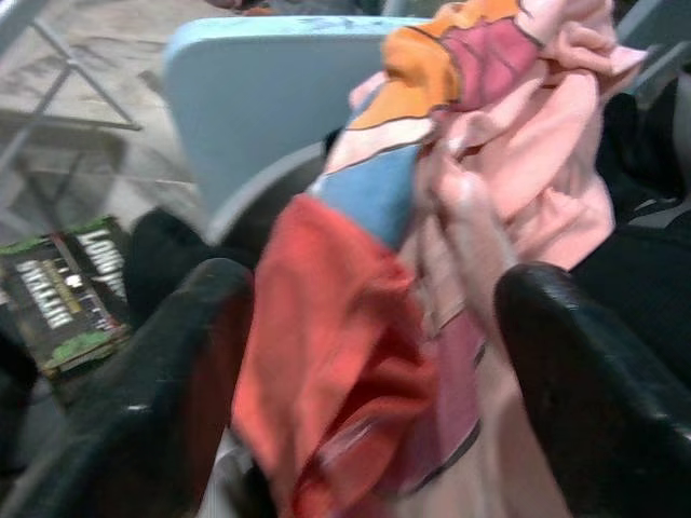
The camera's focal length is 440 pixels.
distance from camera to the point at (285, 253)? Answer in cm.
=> Roughly 15.1 centimeters from the viewpoint.
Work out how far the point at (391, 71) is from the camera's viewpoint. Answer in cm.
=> Roughly 17.6 centimeters from the viewpoint.
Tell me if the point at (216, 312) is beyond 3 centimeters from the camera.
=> Yep.
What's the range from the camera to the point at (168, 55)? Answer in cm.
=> Around 27.8 centimeters.
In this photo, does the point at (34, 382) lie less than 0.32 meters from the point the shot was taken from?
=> Nope.
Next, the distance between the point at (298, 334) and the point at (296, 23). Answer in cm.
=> Just about 23.9 centimeters.
